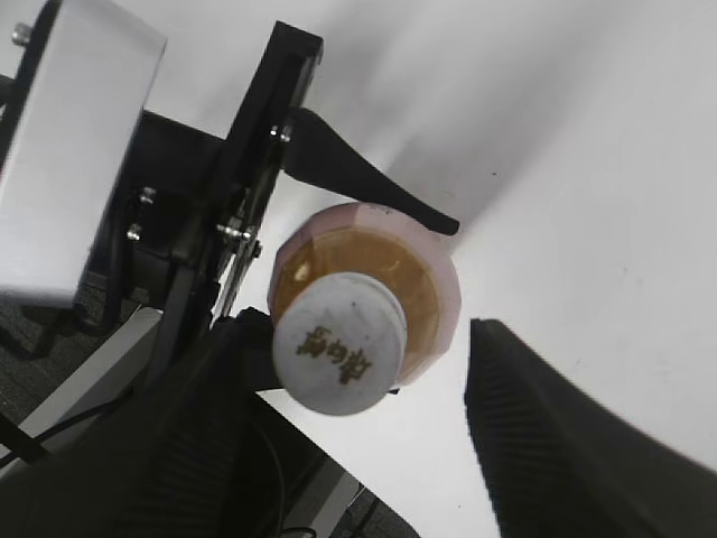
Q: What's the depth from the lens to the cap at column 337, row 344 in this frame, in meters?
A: approx. 0.115 meters
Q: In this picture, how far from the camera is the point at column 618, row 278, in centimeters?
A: approx. 32.1 centimeters
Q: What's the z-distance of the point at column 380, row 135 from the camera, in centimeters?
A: approx. 33.2 centimeters
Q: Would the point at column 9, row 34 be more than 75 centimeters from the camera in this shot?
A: no
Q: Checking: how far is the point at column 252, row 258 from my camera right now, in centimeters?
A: approx. 22.5 centimeters
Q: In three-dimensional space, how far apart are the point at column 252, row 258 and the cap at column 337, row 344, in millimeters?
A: approx. 119 millimeters
